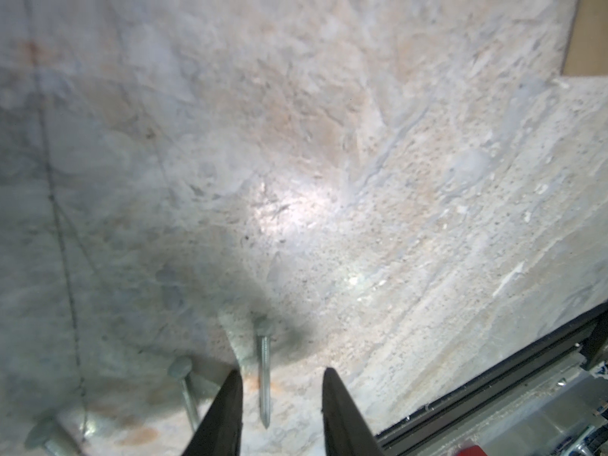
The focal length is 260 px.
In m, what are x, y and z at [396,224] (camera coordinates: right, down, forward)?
(0.032, -0.001, 0.095)

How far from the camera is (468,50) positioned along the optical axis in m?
0.08

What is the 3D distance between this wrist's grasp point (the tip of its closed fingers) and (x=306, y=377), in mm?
21

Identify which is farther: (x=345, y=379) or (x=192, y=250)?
(x=345, y=379)

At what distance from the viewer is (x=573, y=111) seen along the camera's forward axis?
0.361 ft

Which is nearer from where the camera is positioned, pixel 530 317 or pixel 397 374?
pixel 397 374

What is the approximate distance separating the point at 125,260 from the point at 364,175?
0.07 m

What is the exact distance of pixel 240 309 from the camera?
0.08 meters

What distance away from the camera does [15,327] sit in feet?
0.18

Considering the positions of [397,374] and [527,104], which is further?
[397,374]

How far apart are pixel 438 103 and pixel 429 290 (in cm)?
7.5

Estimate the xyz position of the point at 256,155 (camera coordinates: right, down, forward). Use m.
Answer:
(-0.012, -0.017, 0.064)

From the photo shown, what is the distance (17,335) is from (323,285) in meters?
0.09

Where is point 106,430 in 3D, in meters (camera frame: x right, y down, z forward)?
(-0.066, 0.063, 0.077)

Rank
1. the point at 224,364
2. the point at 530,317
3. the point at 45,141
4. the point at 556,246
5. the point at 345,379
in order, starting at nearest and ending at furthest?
the point at 45,141 → the point at 224,364 → the point at 345,379 → the point at 556,246 → the point at 530,317

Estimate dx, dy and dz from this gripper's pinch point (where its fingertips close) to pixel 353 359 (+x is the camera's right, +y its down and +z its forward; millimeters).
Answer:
(31, 4, 25)

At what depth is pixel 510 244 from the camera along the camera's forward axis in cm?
13.3

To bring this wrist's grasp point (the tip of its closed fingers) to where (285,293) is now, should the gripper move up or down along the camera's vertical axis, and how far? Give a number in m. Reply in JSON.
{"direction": "up", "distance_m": 0.031}

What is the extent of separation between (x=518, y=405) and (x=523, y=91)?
0.26 m

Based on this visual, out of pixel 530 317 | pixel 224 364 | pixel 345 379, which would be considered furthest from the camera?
pixel 530 317

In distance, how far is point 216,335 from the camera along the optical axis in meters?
0.08

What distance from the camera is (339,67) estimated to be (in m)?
0.06

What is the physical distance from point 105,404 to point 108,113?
81 mm

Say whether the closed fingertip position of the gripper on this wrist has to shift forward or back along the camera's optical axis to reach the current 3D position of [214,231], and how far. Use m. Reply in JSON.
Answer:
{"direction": "back", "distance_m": 0.027}

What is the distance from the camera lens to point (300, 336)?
0.10 metres

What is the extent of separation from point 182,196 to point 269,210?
0.02 meters

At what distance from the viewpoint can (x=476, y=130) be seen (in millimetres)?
93
